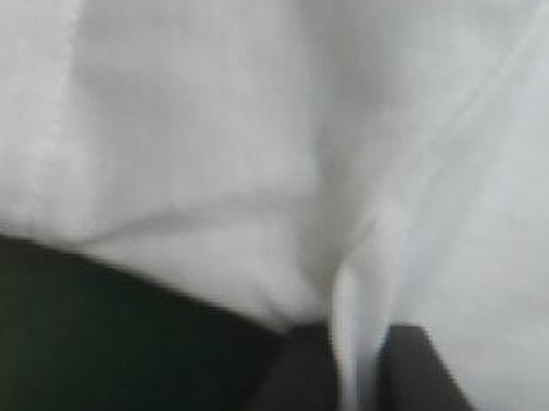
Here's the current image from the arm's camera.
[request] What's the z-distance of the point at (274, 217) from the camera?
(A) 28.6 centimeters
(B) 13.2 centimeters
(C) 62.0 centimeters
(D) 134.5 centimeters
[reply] (B)
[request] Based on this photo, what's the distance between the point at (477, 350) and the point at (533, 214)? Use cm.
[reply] 2.2 centimeters
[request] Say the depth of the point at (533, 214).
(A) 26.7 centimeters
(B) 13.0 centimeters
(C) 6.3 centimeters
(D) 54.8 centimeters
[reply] (B)
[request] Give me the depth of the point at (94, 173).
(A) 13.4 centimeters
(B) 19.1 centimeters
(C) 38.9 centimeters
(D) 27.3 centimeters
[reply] (A)
